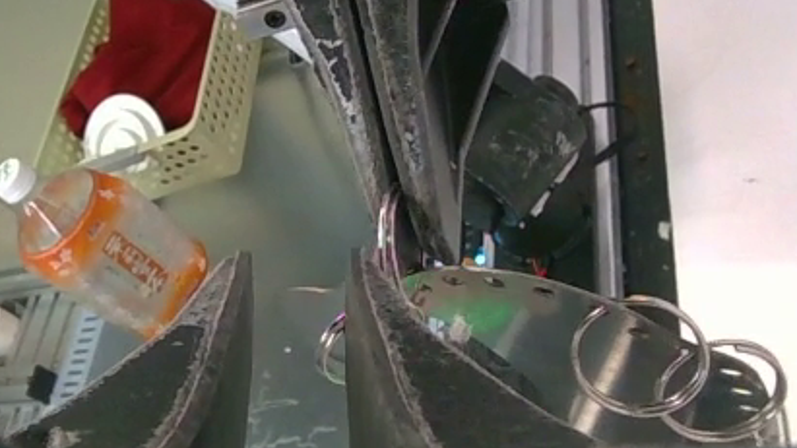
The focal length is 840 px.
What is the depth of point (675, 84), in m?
0.597
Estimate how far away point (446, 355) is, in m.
0.098
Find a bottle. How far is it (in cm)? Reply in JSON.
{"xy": [107, 247], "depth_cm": 64.0}
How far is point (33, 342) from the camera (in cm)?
82.4
